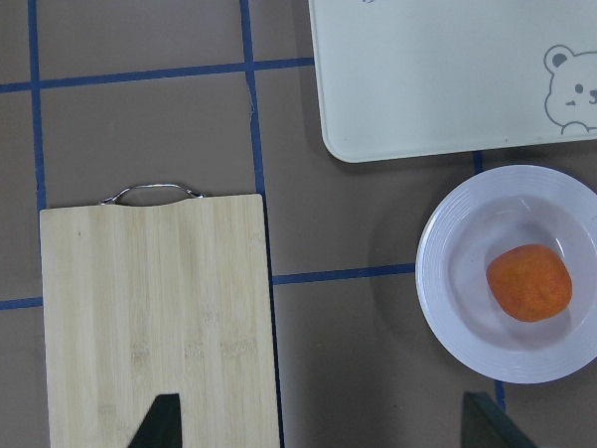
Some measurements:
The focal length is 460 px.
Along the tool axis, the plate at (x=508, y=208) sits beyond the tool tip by 33.9 centimetres.
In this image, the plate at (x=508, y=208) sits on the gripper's right.
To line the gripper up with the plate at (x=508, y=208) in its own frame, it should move 22.5 centimetres to the right and 5.4 centimetres up.
